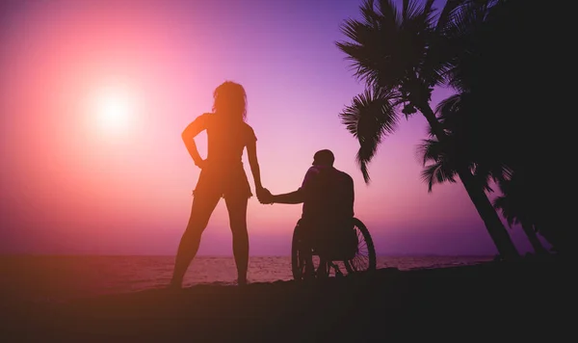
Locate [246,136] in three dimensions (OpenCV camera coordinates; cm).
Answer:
(-54, -44, 434)

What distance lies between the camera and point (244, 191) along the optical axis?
4172 millimetres

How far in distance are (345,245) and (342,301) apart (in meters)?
1.39

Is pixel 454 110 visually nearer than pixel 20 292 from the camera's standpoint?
Yes

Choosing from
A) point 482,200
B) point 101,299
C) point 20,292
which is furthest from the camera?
point 20,292

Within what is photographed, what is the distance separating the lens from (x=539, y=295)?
2.78 meters

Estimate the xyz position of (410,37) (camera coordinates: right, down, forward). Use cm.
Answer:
(331, -365, 938)

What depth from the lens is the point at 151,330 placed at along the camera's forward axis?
7.32ft

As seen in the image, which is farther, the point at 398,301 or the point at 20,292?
the point at 20,292

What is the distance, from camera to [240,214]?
4109 mm

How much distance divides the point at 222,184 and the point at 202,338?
7.11 feet

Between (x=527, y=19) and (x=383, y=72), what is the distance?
3.98 m

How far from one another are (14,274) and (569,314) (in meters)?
39.6

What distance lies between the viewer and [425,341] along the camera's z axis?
1954 millimetres

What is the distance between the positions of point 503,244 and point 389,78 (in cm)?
519

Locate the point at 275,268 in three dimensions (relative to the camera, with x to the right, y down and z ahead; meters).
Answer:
(-1.52, 11.35, 40.47)

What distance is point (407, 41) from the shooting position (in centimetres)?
937

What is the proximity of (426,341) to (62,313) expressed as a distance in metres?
2.66

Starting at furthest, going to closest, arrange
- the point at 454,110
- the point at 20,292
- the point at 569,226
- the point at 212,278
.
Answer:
the point at 212,278
the point at 20,292
the point at 454,110
the point at 569,226

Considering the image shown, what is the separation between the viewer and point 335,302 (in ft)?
9.30

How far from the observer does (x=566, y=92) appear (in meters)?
5.61

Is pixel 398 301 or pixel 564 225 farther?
pixel 564 225

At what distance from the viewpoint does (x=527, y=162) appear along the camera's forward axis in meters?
6.92
